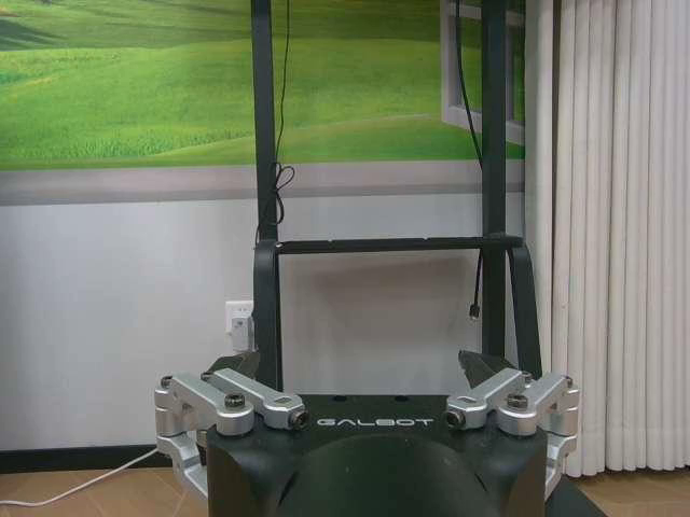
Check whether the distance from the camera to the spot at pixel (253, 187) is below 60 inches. yes
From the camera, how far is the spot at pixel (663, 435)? The spot at pixel (663, 435) sits about 39.2 inches away.
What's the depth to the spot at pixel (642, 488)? The spot at pixel (642, 488) sits about 38.8 inches away.
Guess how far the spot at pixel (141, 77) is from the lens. Maybe 40.4 inches.
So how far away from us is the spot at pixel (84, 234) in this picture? Somewhere near 41.6 inches.
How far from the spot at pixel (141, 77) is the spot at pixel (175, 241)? It's about 16.2 inches.
